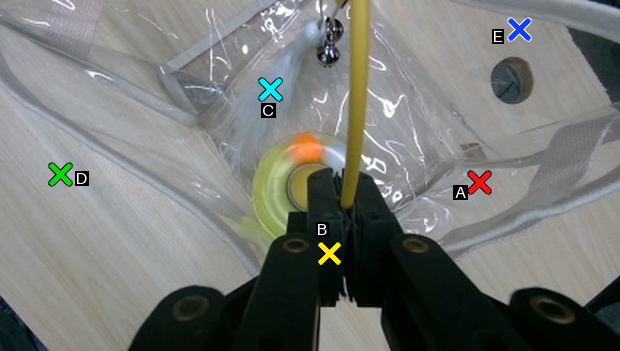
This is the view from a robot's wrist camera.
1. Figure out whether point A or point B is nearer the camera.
Point B.
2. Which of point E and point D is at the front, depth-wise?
Point D.
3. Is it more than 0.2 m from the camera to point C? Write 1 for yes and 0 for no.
1
